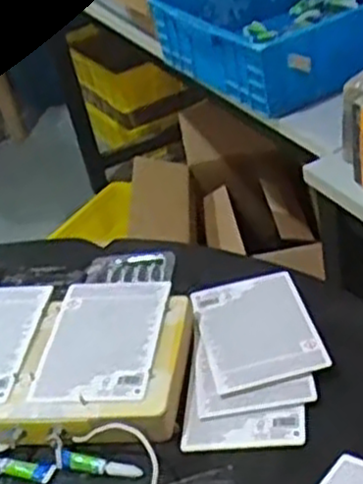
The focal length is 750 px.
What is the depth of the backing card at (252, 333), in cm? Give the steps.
Opposite edges: (203, 349), (312, 320)
Physical size ≈ 11.9 cm
Apparent size = √((312 - 203)² + (349 - 320)²) = 113 px
Depth = focal length · physical size / apparent size = 750 · 11.9 / 113 = 79.0 cm
